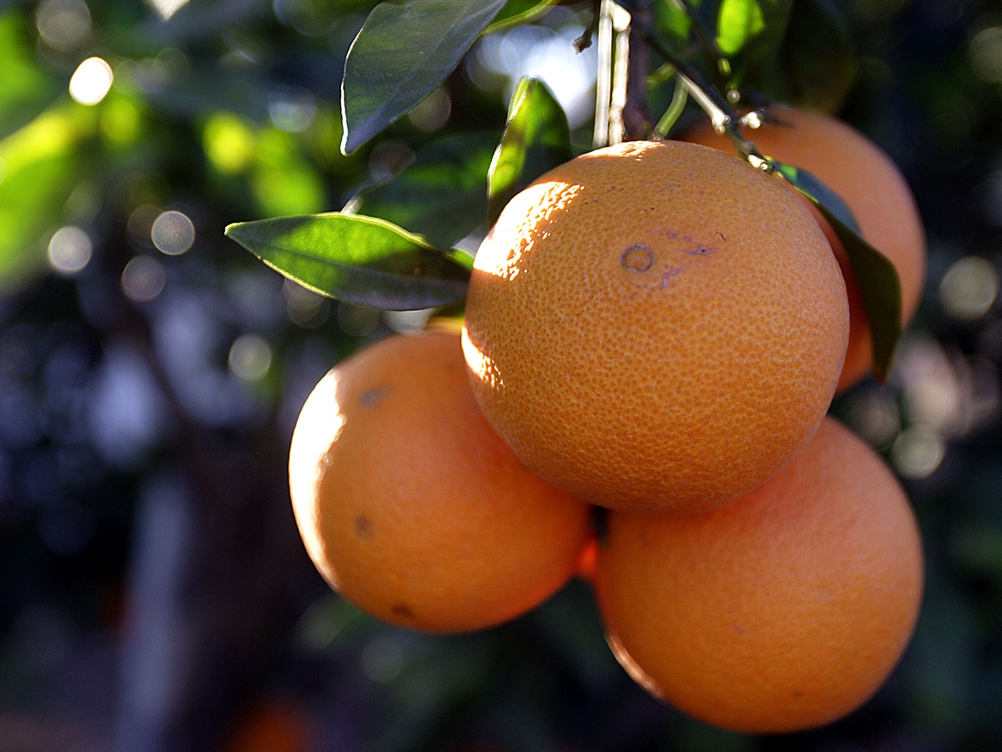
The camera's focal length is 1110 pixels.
the ripe orange at [654, 327] or the green leaf at [355, 258] nearer camera:
The ripe orange.
the point at [535, 237] distance from lens:
220 millimetres.
distance from camera to the point at [416, 65]:
219 millimetres.
lens-to-point at [751, 446] distance:
219 millimetres.
the point at [712, 412] depth (from camera):
214 millimetres.
